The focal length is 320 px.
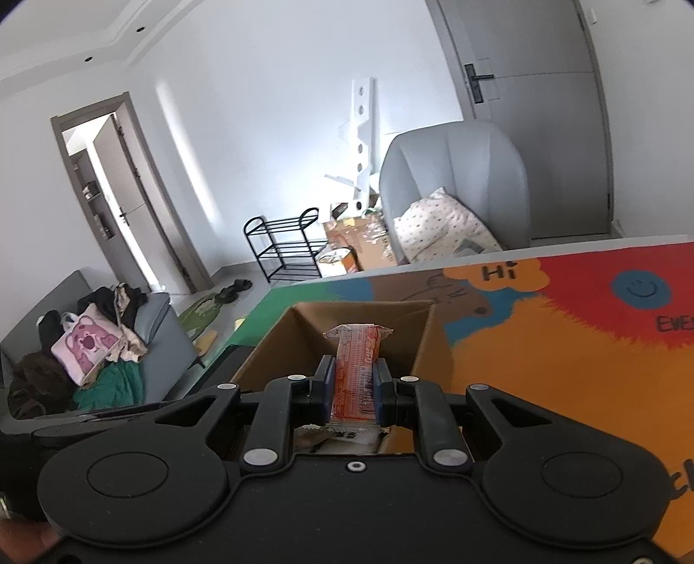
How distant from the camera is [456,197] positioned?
1009 millimetres

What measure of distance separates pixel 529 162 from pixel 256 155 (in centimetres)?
184.9

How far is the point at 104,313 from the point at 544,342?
1.92m

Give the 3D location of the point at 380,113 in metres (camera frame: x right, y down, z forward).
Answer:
(0.142, -1.035, 1.737)

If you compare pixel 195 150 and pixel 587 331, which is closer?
pixel 587 331

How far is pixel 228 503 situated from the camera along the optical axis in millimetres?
42

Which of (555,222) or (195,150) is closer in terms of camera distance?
(555,222)

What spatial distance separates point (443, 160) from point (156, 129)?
2.62 metres

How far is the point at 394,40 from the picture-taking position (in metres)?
1.45

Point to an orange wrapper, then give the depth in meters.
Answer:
(354, 368), 0.137 meters

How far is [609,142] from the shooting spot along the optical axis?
1303 mm

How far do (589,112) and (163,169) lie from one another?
3.23 metres

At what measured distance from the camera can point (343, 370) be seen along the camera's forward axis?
13.7 cm

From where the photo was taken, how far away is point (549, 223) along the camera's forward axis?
1760 millimetres

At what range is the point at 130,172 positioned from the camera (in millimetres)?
2305

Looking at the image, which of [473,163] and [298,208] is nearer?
[473,163]

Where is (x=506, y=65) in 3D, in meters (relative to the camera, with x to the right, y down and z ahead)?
(0.825, -1.209, 1.327)

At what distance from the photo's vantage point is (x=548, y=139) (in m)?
1.48
